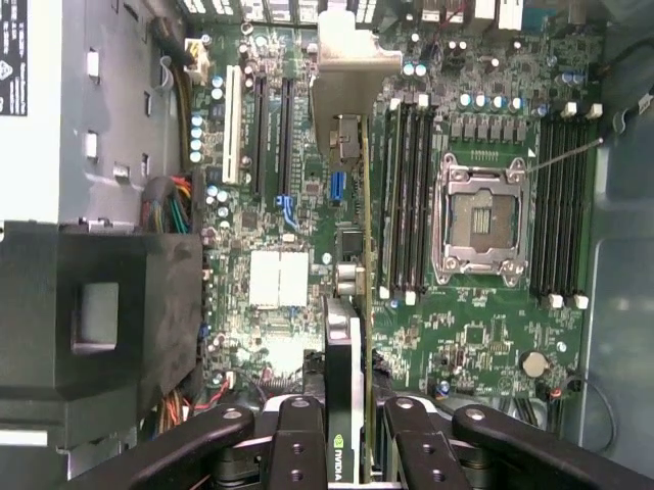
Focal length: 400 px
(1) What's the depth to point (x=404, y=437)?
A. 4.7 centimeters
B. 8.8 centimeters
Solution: B
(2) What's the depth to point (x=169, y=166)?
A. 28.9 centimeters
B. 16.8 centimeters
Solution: A
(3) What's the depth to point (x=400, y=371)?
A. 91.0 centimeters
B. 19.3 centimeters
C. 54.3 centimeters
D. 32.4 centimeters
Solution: D
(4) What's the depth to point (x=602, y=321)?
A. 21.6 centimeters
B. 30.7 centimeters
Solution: B
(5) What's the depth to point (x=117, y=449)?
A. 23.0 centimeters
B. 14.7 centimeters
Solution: A
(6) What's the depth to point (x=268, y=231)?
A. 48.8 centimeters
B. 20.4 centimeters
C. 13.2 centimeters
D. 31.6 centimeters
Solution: D
